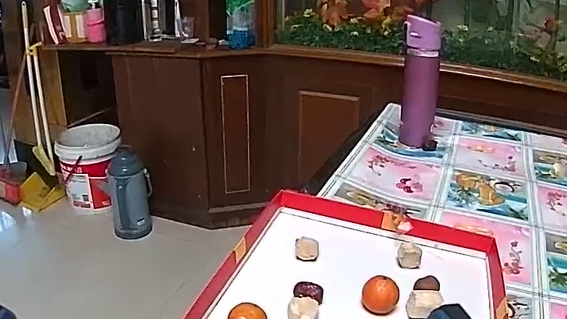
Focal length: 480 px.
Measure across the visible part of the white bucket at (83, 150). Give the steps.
True size: about 39.6 cm
Opposite edges: (86, 125), (86, 212)
Apparent size = 212 - 125 = 87 px
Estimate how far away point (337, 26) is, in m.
1.602
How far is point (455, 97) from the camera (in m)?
1.434
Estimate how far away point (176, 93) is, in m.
1.762
